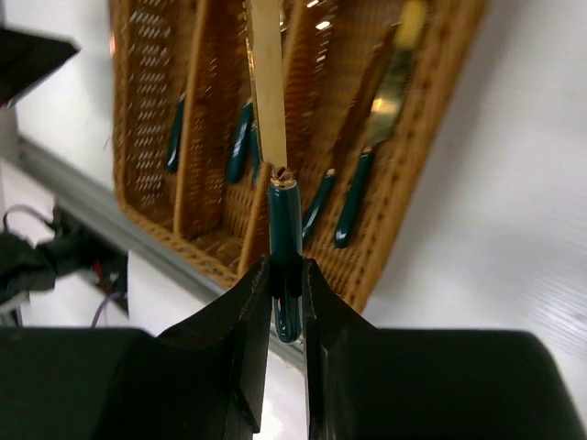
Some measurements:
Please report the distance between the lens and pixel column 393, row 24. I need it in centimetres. about 24.3 cm
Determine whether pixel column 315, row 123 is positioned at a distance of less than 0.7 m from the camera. yes
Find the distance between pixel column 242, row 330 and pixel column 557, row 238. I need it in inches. about 9.2 in
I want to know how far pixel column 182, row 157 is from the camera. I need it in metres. about 0.312 m
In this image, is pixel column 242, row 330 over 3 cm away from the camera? yes
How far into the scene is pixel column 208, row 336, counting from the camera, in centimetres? about 6.7 cm
